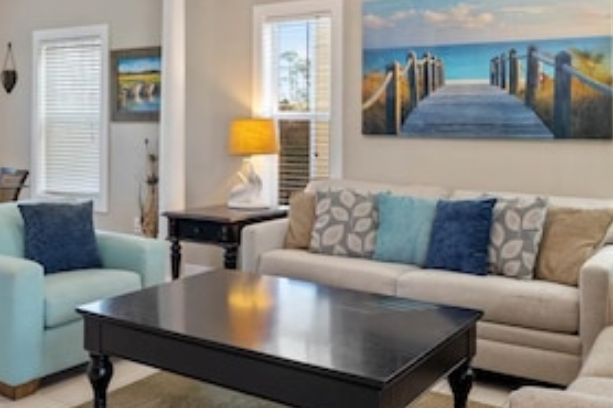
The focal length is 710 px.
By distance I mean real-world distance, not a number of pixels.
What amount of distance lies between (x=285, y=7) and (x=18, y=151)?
3.47 metres

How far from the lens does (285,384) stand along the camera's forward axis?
7.64 feet

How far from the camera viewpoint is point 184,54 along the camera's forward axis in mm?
5477

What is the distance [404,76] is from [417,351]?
261 centimetres

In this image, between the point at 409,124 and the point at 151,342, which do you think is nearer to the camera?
the point at 151,342

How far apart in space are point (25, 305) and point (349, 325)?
1.52 meters

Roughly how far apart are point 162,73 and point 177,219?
4.68 ft

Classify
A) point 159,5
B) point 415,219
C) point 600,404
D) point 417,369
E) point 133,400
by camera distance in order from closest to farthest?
point 600,404 < point 417,369 < point 133,400 < point 415,219 < point 159,5

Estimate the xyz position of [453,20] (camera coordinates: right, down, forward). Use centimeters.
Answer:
(91, -114, 442)

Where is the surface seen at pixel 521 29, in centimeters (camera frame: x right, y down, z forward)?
(126, -103, 421)

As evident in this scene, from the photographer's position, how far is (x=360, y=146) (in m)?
4.86

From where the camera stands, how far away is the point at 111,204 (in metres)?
6.37

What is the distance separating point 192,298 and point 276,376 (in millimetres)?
834

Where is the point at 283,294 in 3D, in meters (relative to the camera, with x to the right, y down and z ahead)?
(-0.11, 0.40, 3.16)

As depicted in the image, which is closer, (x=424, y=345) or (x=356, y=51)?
(x=424, y=345)

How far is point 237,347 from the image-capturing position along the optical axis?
7.95 ft

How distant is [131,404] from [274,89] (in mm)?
2775

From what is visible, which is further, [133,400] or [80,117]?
[80,117]

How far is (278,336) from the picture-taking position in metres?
2.55

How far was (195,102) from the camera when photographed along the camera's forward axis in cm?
558

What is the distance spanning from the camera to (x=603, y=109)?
401cm

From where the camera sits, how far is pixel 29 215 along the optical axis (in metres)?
3.77

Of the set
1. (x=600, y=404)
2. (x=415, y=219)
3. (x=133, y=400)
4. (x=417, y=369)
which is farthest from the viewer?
(x=415, y=219)
